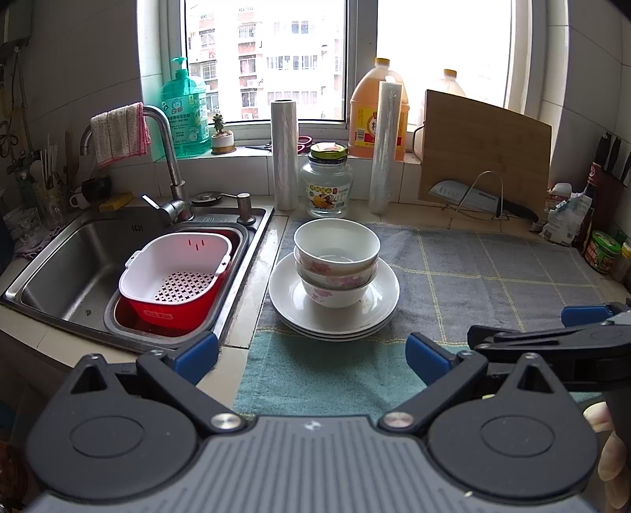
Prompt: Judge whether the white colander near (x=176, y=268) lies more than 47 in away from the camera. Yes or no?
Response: no

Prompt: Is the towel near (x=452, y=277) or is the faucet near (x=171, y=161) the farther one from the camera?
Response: the faucet

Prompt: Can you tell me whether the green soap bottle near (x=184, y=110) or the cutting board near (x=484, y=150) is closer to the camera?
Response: the cutting board

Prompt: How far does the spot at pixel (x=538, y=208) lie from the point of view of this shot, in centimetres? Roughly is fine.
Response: 57 cm

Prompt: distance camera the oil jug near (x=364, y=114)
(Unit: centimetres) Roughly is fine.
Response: 60 cm

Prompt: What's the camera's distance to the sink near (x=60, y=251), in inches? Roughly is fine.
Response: 23 in

